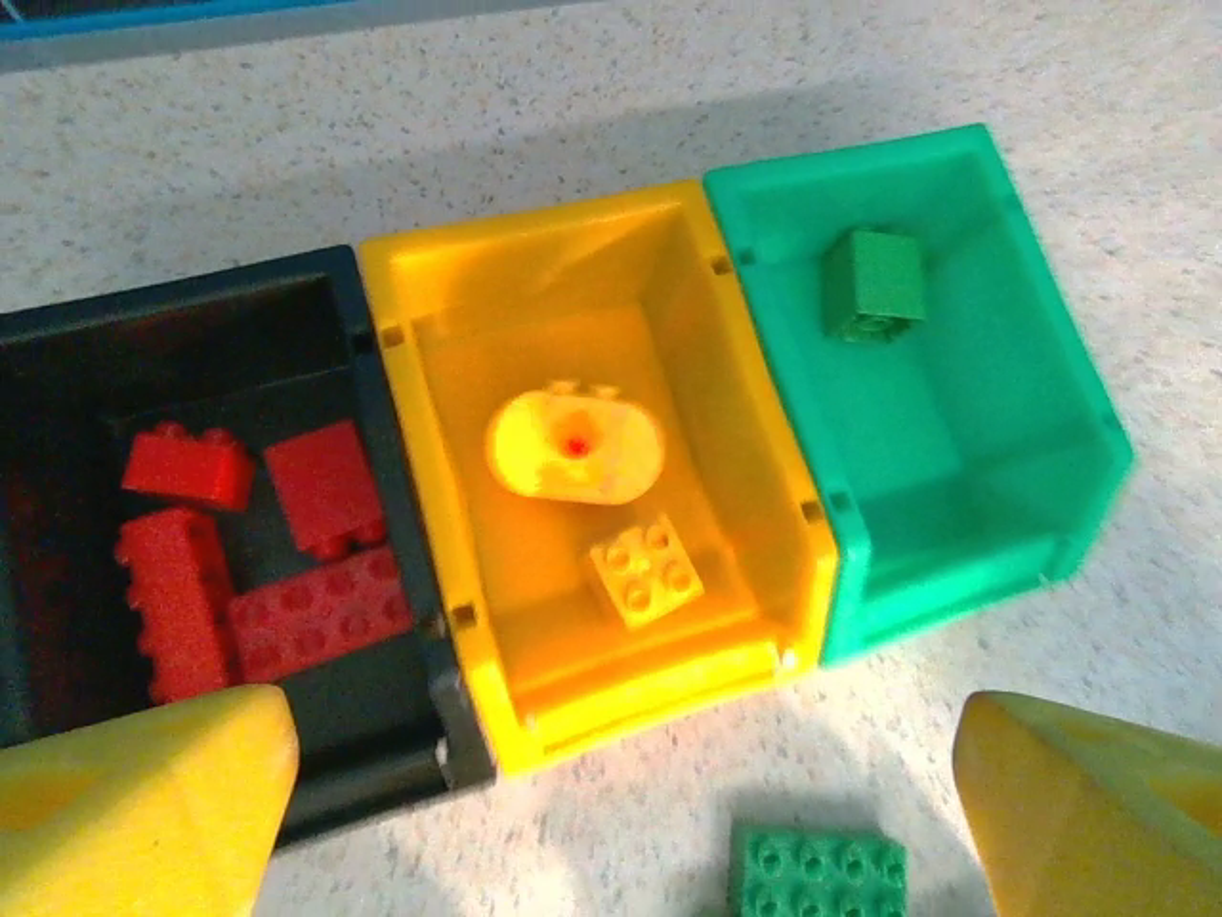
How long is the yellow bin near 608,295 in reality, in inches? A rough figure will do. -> 7 inches end to end.
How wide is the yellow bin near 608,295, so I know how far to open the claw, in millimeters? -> About 119 millimeters, judging by the image.
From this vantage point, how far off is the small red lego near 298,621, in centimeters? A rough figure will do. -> That's 26 centimeters.
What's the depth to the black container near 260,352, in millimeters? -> 269 millimeters from the camera.
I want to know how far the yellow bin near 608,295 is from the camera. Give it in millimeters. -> It's about 310 millimeters away.
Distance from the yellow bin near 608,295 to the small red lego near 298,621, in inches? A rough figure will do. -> Approximately 7 inches.
